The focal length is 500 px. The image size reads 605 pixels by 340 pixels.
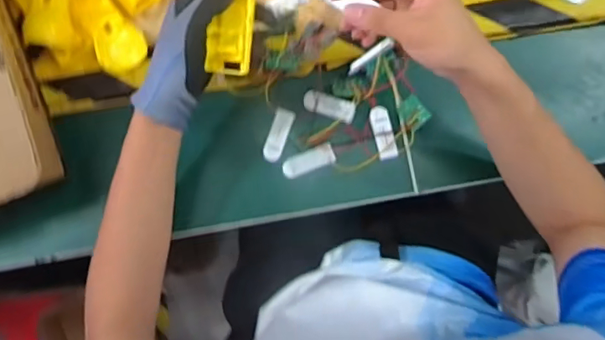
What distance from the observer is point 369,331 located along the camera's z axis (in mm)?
519

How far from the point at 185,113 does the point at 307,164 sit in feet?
0.491

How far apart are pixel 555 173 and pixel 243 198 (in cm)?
32.6

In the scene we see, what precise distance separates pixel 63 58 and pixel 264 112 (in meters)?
0.226

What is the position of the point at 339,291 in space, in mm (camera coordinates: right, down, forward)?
(41, 133, 542)

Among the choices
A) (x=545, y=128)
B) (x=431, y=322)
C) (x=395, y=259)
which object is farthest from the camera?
(x=395, y=259)

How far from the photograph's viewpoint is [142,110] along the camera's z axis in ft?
1.486

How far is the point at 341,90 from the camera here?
1.830 feet

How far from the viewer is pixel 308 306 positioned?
0.520 m

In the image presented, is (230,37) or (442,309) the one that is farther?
(442,309)

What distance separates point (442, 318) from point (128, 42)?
45.9 centimetres

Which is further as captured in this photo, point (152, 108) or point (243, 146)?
point (243, 146)

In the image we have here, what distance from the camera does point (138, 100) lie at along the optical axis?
1.494 feet

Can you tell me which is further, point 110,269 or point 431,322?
point 431,322

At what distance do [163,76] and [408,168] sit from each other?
0.286 metres

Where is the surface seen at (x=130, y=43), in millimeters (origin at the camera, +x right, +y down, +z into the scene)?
(-188, -138, 545)

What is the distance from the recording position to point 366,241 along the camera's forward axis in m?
0.649

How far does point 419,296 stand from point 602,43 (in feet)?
1.219

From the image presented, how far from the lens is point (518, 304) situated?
0.862m

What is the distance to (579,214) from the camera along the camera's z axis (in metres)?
0.481

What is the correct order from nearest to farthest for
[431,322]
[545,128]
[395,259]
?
1. [545,128]
2. [431,322]
3. [395,259]

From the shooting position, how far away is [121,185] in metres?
0.466

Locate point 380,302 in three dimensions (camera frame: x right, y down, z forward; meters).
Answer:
(0.085, 0.146, 0.548)
